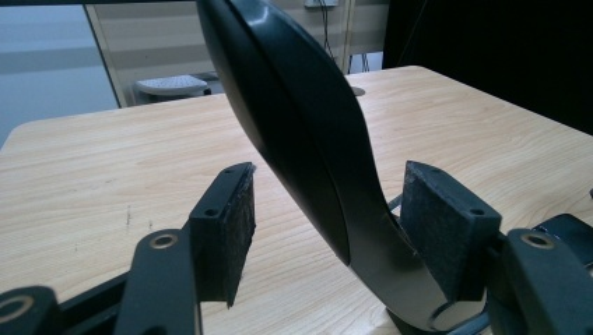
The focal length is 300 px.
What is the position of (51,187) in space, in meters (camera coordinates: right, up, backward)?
(-0.279, -0.023, -0.341)

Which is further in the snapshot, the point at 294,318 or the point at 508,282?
the point at 294,318

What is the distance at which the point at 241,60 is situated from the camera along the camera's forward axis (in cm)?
5.4

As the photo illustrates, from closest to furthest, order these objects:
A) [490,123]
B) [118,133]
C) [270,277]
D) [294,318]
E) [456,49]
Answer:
[294,318] < [270,277] < [118,133] < [490,123] < [456,49]

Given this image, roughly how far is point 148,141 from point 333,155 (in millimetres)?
423

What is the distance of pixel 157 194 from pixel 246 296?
0.17 m

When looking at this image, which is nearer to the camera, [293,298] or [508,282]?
[508,282]

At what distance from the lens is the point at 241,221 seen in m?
0.09

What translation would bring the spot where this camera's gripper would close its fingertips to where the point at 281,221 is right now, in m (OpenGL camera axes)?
(-0.025, -0.048, -0.196)

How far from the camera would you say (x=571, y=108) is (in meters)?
1.10

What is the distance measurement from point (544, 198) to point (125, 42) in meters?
1.48

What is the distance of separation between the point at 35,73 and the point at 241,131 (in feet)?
3.88

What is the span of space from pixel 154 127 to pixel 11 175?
173 mm

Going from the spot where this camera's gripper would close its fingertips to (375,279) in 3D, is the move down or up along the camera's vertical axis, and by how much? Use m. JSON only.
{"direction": "down", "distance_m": 0.030}

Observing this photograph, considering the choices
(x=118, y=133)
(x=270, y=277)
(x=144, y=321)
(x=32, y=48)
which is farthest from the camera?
(x=32, y=48)

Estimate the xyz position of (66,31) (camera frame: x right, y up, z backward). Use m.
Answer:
(-0.861, 0.507, -1.124)

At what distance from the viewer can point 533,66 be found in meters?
1.16

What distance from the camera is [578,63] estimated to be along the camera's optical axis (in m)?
1.04

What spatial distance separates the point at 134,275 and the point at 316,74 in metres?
0.05

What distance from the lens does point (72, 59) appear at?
1.18 meters

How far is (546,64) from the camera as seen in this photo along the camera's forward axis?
3.691 feet

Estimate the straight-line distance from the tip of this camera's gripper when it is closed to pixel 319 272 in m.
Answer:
0.17

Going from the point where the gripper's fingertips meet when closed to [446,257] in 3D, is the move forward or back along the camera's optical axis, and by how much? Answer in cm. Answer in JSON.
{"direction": "back", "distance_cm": 3.6}

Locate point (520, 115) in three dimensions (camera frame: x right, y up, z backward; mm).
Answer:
(391, 91, -526)

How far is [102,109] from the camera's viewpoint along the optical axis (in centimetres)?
132.4

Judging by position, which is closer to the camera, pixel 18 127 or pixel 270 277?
pixel 270 277

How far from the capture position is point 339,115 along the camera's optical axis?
6.2 cm
